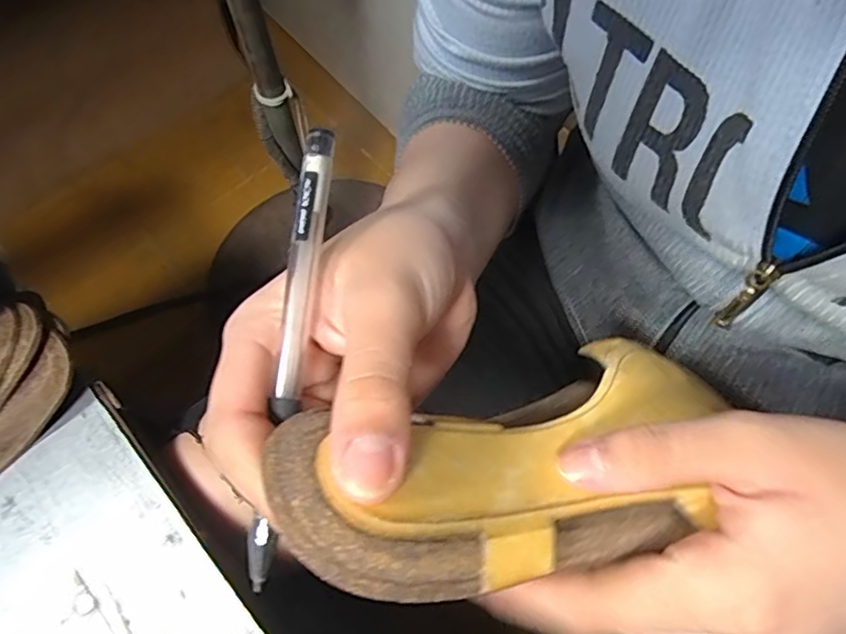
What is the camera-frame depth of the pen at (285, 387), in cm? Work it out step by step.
Opposite edges: (324, 129), (256, 592)
Actual size parallel to the image plane ~ 13.7 cm
Size in pixels = sqrt((324 - 256)**2 + (592 - 129)**2) = 468 px
Focal length ~ 580 px
Depth = focal length * actual size / size in pixels = 580 * 13.7 / 468 = 17.0 cm
